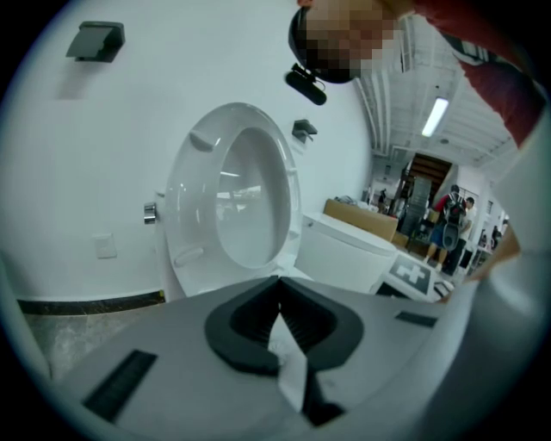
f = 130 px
What's the extra depth of pixel (388,259) beyond pixel (183,116)?
[A] 134 mm
[B] 71 mm
[C] 254 mm
Answer: [C] 254 mm
Tell me the distance from the viewpoint to pixel (387,185).
[A] 3022 mm
[B] 4267 mm
Answer: [A] 3022 mm
Quick one: pixel (305,211) nearer the lens than pixel (394,210)?
[A] Yes
[B] No
Answer: [A] Yes
